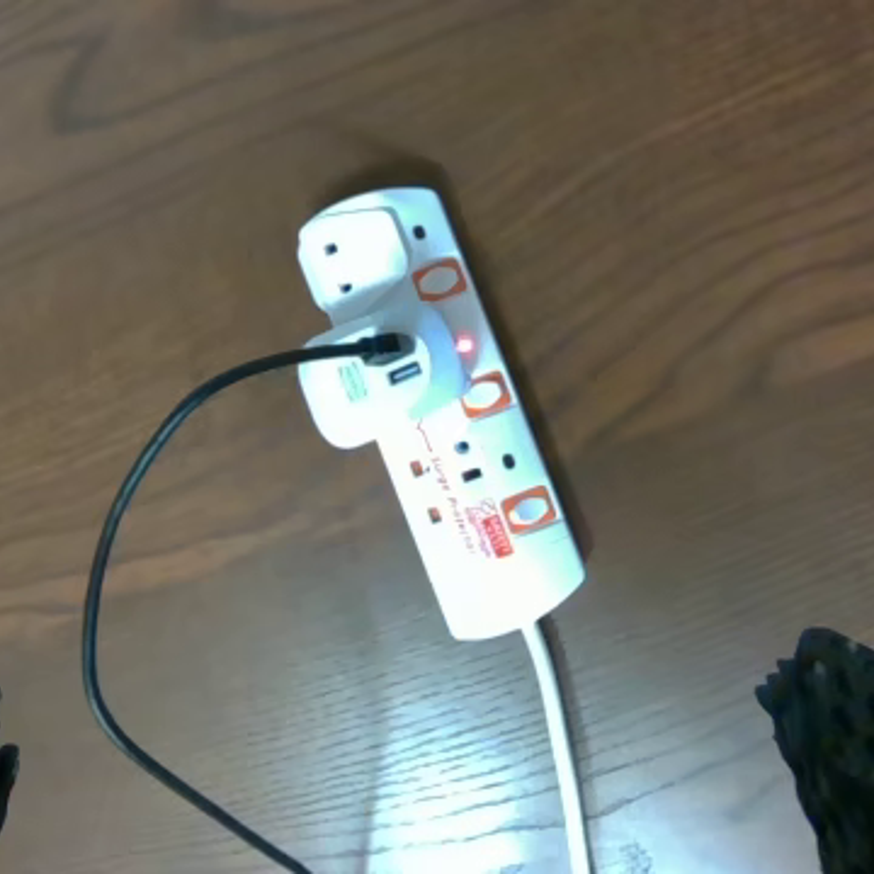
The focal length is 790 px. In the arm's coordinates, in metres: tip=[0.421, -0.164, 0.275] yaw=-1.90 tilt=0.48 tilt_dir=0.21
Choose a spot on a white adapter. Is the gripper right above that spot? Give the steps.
White adapter: pixel (430, 401)
Going straight down, the gripper lands at: (513, 503)
Offset right in the image ≈ -0.032 m
Offset up in the image ≈ 0.044 m
Image right, in the arm's axes = (cos(yaw), sin(yaw)) = (cos(-1.90), sin(-1.90)) = (-0.323, -0.946)
Image up, in the arm's axes = (-sin(yaw), cos(yaw)) = (0.946, -0.323)
Move = offset right × image right + offset up × image up = -0.032 × (-0.323, -0.946) + 0.044 × (0.946, -0.323) = (0.052, 0.016) m
New position = tip + move = (0.421, -0.164) + (0.052, 0.016) = (0.473, -0.148) m
Distance to move = √(0.052² + 0.016²) = 0.054 m
Lined up (within 0.02 m)? 0.054 ≥ 0.02, so no
